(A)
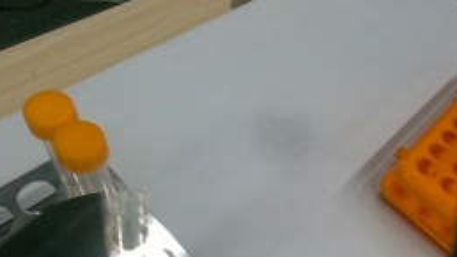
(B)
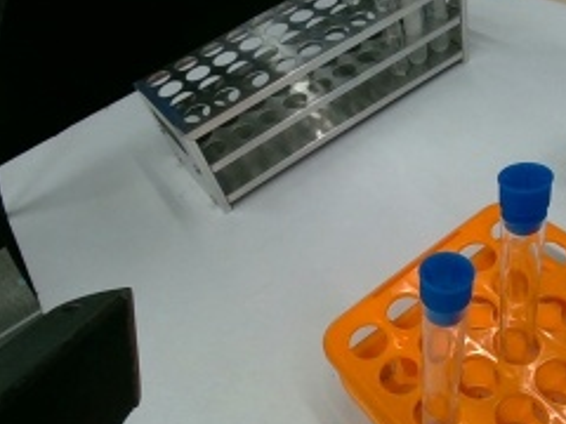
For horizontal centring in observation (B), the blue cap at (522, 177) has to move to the left.
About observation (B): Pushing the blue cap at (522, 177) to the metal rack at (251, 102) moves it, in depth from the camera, farther
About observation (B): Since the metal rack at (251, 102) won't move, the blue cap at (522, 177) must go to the left in the image to meet it.
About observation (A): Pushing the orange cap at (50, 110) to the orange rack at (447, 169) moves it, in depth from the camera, farther
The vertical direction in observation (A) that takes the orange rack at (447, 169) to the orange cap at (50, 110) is up.
